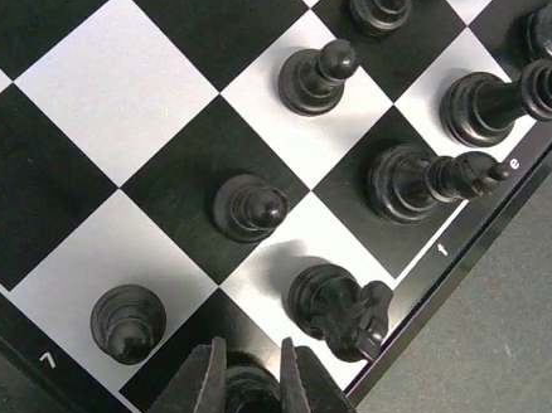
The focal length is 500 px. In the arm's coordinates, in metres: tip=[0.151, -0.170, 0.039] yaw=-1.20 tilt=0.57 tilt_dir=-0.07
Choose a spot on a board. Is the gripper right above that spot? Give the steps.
Board: pixel (63, 62)
Going straight down, the gripper lands at: (254, 371)
Error right in the picture ≈ -0.039 m
Error up in the picture ≈ 0.063 m
Picture right, in the arm's axes = (cos(yaw), sin(yaw)) = (cos(-1.20), sin(-1.20)) = (0.362, -0.932)
Picture up, in the arm's axes = (-sin(yaw), cos(yaw)) = (0.932, 0.362)
Move = error right × picture right + error up × picture up = -0.039 × (0.362, -0.932) + 0.063 × (0.932, 0.362) = (0.045, 0.059) m
Target = tip + move = (0.151, -0.170) + (0.045, 0.059) = (0.196, -0.111) m
Distance to move = √(0.045² + 0.059²) = 0.074 m
Lined up (within 0.02 m)? 0.074 ≥ 0.02, so no
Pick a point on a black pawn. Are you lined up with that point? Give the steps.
Black pawn: pixel (313, 77)
Going straight down, the gripper lands at: (254, 371)
Error right in the picture ≈ 0.014 m
Error up in the picture ≈ 0.060 m
Picture right, in the arm's axes = (cos(yaw), sin(yaw)) = (cos(-1.20), sin(-1.20)) = (0.362, -0.932)
Picture up, in the arm's axes = (-sin(yaw), cos(yaw)) = (0.932, 0.362)
Move = error right × picture right + error up × picture up = 0.014 × (0.362, -0.932) + 0.060 × (0.932, 0.362) = (0.061, 0.009) m
Target = tip + move = (0.151, -0.170) + (0.061, 0.009) = (0.212, -0.161) m
Distance to move = √(0.061² + 0.009²) = 0.062 m
Lined up (within 0.02 m)? 0.062 ≥ 0.02, so no
